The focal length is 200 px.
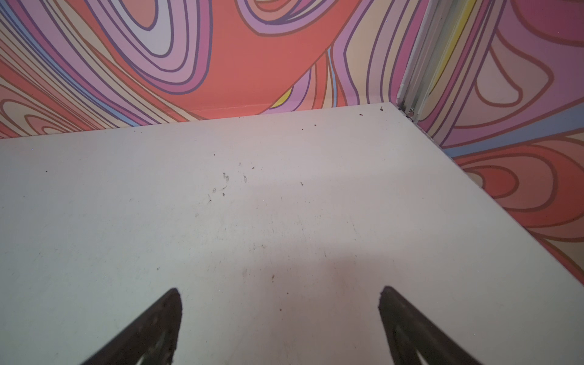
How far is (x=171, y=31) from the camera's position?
31.7 centimetres

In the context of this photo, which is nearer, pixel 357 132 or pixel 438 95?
pixel 357 132

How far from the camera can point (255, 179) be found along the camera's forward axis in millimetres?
264

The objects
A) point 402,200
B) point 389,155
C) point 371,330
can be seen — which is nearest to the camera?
point 371,330

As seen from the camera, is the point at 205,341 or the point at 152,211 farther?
the point at 152,211

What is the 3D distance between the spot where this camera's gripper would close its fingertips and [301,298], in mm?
82

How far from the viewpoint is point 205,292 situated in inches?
6.80

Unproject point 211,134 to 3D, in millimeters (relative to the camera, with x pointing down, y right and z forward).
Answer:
(-75, -119, 344)

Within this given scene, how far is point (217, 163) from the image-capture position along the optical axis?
0.291 meters

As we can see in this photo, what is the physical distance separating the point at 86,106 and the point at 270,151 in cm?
36.8

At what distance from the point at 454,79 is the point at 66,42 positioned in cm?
61.2

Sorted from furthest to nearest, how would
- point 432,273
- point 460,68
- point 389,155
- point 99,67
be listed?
point 99,67
point 460,68
point 389,155
point 432,273

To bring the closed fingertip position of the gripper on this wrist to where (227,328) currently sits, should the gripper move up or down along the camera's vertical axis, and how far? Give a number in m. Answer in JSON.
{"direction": "down", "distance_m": 0.052}

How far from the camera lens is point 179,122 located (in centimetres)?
37.8

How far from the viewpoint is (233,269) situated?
7.29 inches

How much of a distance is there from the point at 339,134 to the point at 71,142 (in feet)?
1.482

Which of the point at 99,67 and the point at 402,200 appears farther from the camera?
the point at 99,67

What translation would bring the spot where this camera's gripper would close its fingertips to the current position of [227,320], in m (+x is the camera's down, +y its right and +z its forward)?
(0.049, -0.043, 0.063)

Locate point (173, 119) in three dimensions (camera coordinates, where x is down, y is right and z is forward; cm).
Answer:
(-11.5, -21.4, 40.2)

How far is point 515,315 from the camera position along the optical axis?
0.151 m

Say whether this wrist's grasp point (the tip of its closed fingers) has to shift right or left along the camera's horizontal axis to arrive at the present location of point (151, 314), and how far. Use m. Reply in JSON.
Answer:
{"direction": "left", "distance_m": 0.046}

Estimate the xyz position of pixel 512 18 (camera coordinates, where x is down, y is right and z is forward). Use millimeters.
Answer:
(-178, 270, 239)

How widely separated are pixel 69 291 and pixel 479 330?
330mm

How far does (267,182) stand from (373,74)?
0.286 m

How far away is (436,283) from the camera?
0.552 feet

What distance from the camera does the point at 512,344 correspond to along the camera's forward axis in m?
0.140

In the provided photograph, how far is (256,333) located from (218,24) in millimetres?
377
